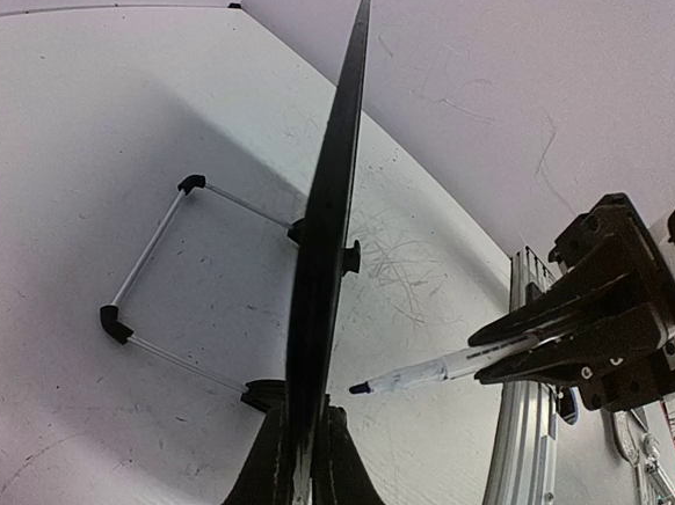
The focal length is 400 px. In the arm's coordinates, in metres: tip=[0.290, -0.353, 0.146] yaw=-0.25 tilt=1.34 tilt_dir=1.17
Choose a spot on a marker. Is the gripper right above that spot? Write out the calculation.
Marker: pixel (432, 368)
Spot straight below the gripper: (165, 482)
Offset right in the image ≈ 0.052 m
Offset up in the image ≈ 0.028 m
Image right, in the arm's axes = (cos(yaw), sin(yaw)) = (cos(-0.25), sin(-0.25)) = (0.969, -0.247)
Image up, in the arm's axes = (-sin(yaw), cos(yaw)) = (0.247, 0.969)
Move = offset right * image right + offset up * image up = 0.052 * (0.969, -0.247) + 0.028 * (0.247, 0.969) = (0.057, 0.014) m
Goal = tip + move = (0.290, -0.353) + (0.057, 0.014) = (0.347, -0.339) m
Distance to move = sqrt(0.057^2 + 0.014^2) = 0.059 m
Lined up (within 0.02 m)? 0.059 >= 0.02, so no
